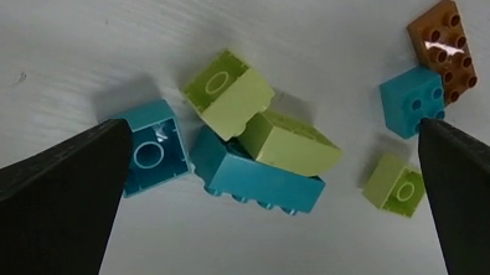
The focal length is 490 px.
I need to line up with the lime square brick seen at (230, 91). How far sideways? Tell me briefly.
=> Roughly 20 millimetres left.
Would a 32 millimetres advance of the TCP along its approach vector fall short of the lime square brick seen at (230, 91)?
=> Yep.
